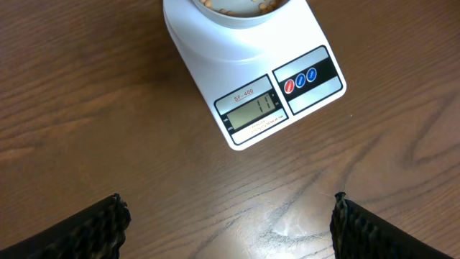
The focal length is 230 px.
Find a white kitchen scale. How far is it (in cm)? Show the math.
Pixel: (244, 65)
Opposite edges: (194, 80), (313, 16)
Size in pixels = √((313 - 194)² + (80 - 16)²) = 135 px
Real size ≈ 15.1 cm
Depth = focal length · real size / size in pixels = 230 · 15.1 / 135 = 25.7 cm
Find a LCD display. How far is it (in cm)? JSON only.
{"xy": [253, 109], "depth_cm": 25.7}
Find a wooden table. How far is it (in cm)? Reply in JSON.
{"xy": [72, 108], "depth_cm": 26.5}
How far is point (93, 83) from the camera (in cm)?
26.7
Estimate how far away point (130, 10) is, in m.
0.27
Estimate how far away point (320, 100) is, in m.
0.26
